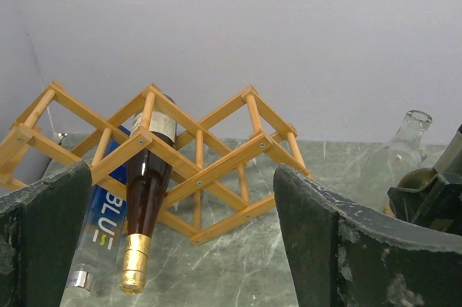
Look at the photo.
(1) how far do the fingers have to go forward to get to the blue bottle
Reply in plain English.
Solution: It's 9.8 cm.
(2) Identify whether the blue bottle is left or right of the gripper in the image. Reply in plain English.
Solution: I'd say left.
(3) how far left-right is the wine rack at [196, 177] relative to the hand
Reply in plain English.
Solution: For the wine rack: 0.7 cm to the right.
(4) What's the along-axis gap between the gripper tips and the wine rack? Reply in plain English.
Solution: Something like 14.8 cm.
